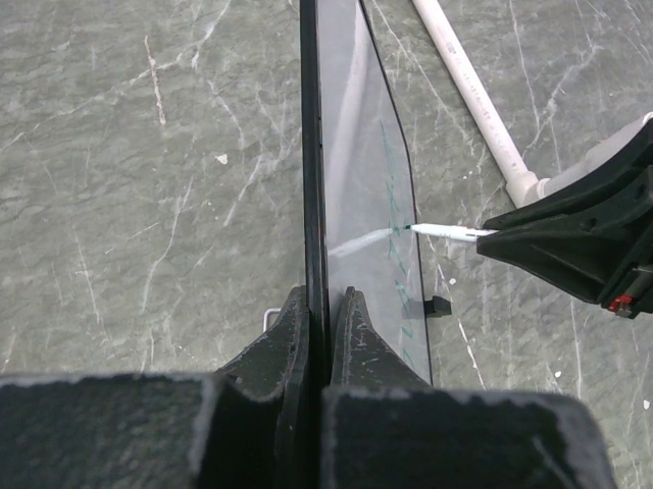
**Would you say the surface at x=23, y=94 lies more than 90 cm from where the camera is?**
No.

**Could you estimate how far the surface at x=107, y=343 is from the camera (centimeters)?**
37.0 cm.

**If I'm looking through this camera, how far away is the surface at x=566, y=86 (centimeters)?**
55.4 cm.

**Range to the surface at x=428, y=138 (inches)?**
19.2 in.

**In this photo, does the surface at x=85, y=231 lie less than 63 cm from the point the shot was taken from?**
Yes.

